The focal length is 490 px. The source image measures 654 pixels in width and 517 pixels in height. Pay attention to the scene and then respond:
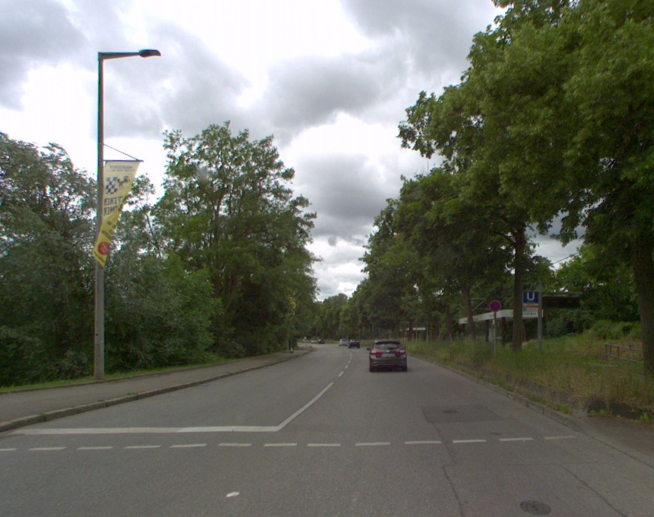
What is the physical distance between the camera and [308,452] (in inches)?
261

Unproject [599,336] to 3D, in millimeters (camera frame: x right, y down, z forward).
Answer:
(25310, 6956, 42118)

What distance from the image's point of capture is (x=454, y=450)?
6.29m

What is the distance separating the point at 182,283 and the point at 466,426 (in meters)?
23.1

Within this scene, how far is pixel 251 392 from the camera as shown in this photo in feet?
49.2

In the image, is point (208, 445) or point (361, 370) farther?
point (361, 370)

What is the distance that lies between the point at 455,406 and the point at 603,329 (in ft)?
127

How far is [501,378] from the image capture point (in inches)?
543

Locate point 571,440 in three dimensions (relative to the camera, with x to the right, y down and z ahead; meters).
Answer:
(3.51, 2.55, 6.36)

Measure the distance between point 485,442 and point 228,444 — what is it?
3.85m

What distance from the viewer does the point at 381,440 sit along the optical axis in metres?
7.19

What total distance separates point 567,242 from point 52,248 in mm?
19061

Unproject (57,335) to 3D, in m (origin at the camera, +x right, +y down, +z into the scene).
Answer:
(-11.87, 3.55, 23.54)

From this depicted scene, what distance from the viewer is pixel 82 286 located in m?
22.1

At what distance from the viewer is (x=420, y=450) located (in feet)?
20.6

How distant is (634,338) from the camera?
35495 millimetres

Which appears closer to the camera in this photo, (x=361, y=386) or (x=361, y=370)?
(x=361, y=386)

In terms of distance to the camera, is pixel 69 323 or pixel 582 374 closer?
pixel 582 374

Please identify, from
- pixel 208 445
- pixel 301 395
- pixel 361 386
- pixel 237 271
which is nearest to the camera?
pixel 208 445

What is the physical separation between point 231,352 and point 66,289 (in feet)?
50.7

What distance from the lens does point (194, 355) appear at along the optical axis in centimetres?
2707

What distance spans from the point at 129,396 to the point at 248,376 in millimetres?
8977

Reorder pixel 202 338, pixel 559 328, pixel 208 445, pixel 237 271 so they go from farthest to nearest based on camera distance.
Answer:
1. pixel 559 328
2. pixel 237 271
3. pixel 202 338
4. pixel 208 445
